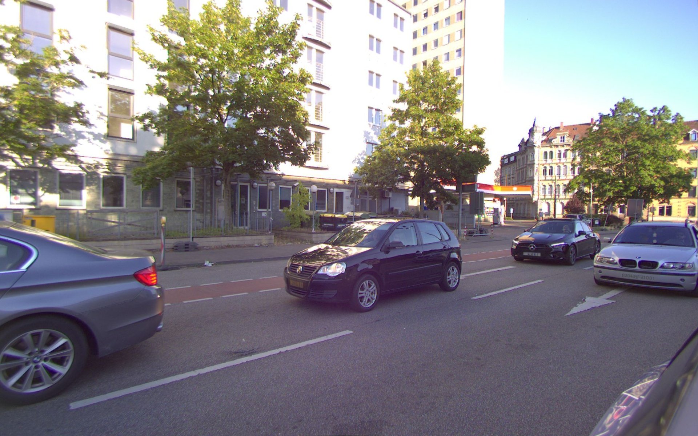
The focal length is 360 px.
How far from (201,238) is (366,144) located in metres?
17.2

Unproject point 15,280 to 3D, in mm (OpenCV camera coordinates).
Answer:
(-2555, 500, 2807)

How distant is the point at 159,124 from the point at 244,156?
4.15 meters

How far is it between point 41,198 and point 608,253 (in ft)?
65.3

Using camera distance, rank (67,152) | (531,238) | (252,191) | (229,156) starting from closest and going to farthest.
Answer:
(531,238) → (229,156) → (67,152) → (252,191)

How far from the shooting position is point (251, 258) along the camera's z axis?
12.3 metres

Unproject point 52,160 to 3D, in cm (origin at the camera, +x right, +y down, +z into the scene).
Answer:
(-1241, -220, 1537)

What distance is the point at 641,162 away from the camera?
44.6 meters

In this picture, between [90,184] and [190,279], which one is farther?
[90,184]

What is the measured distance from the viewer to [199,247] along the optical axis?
13.8 meters

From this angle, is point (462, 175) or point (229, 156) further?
point (462, 175)

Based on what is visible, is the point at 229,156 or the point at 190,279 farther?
the point at 229,156

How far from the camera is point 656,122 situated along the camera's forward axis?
4742 centimetres

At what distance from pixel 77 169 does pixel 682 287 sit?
20.6 metres

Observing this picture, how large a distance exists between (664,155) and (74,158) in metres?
60.1

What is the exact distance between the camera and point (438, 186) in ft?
82.9

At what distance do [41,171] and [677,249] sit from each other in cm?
2107

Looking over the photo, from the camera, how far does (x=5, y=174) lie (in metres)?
14.4

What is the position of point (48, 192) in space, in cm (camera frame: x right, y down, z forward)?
(-1257, -87, 1535)

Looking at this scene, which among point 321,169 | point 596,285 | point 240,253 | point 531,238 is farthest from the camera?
point 321,169

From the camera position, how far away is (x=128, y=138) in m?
17.4

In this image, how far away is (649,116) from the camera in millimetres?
44231

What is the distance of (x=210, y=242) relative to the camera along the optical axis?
47.3 feet
